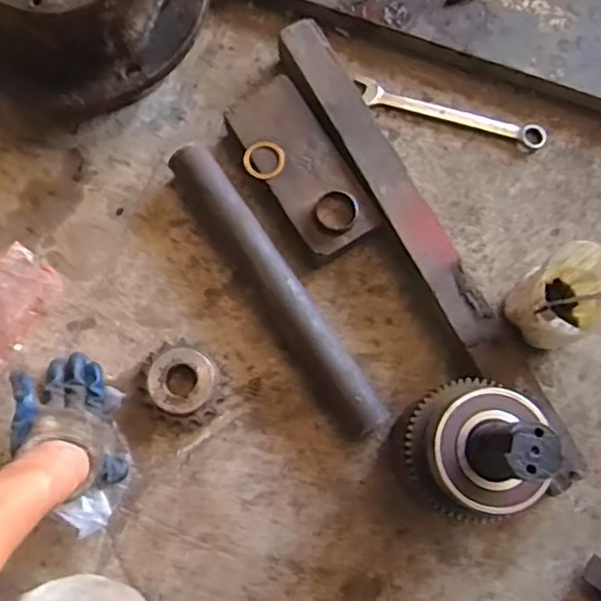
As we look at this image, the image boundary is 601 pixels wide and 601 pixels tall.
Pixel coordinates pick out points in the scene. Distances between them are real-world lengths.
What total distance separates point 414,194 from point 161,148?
1.058 feet

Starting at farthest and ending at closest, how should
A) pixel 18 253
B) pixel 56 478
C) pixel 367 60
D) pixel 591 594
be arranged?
pixel 367 60
pixel 18 253
pixel 591 594
pixel 56 478

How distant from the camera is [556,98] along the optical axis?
789mm

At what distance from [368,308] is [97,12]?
430 mm

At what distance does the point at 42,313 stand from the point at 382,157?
43.5 cm

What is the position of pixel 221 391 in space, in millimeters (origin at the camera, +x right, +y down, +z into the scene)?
(-91, 104, 695)

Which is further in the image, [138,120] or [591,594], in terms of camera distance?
[138,120]

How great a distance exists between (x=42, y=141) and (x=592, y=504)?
2.546 feet

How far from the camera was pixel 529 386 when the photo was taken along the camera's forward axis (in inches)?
25.71

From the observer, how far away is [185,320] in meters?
0.713

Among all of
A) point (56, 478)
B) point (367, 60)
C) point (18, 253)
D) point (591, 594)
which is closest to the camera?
point (56, 478)

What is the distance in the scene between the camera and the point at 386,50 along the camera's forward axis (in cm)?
81.3

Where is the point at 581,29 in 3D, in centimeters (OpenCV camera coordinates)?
(36.4, -35.0, 78.6)

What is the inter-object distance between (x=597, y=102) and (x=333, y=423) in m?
0.521

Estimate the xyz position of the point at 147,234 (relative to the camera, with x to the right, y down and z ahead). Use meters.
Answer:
(-0.188, -0.081, 0.745)

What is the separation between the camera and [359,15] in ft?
2.547

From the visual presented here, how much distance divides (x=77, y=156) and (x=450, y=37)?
49.6 centimetres

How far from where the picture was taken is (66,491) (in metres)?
0.527

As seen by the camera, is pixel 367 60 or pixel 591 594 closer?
pixel 591 594

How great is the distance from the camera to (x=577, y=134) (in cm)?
78.6

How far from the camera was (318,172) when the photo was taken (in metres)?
0.720

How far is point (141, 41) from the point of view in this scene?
675 mm

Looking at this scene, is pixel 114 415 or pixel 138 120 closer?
pixel 114 415
